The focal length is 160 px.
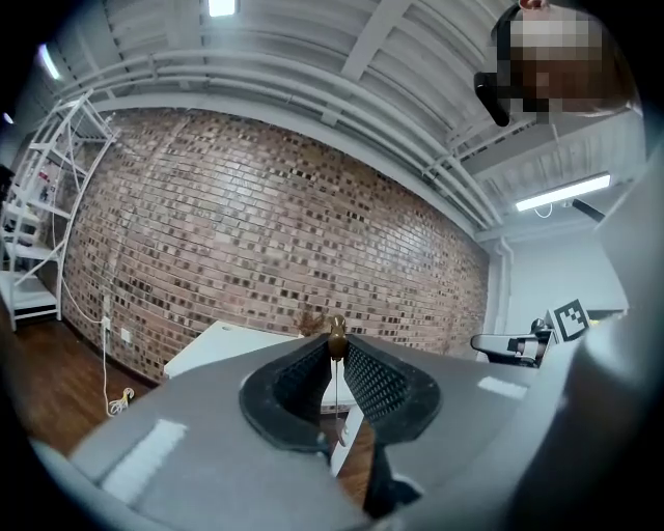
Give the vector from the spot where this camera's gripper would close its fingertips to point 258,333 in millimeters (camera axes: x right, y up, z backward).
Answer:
(-484, -398, -783)

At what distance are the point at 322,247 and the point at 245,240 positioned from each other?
536 millimetres

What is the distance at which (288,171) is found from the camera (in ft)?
3.59

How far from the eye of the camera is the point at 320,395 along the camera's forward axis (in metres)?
0.09

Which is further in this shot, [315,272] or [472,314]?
[472,314]

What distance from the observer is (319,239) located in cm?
114.0

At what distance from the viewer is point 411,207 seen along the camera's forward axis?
154.6cm

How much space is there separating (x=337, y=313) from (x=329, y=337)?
1097 mm

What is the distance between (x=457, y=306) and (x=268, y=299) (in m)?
2.27

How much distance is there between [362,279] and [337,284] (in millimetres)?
221

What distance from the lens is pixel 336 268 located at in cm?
117.2

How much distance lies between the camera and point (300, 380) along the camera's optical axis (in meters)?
0.07

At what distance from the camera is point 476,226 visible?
2.21m

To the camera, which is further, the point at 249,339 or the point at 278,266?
the point at 278,266

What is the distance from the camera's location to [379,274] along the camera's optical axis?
4.299 ft

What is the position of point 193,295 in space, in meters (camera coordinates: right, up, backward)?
(-0.899, -0.208, -0.797)

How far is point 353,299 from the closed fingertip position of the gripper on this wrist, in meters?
1.13

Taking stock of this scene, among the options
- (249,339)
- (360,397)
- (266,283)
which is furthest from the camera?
(266,283)

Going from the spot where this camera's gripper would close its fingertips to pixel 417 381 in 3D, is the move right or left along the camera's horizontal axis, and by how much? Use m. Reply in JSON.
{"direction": "right", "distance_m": 0.028}

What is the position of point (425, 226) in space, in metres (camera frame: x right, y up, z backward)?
(1.051, 0.413, -1.613)

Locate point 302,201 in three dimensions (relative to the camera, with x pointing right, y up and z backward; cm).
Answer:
(-23.3, 45.8, -111.6)

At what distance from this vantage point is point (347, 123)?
1.27 m

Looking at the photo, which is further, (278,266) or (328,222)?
(328,222)

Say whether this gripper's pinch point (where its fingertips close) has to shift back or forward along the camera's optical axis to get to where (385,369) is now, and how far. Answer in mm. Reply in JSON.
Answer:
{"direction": "back", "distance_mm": 44}

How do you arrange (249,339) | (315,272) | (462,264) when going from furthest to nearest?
(462,264) → (315,272) → (249,339)

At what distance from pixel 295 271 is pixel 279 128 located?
1.27m

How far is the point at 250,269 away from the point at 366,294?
0.89 meters
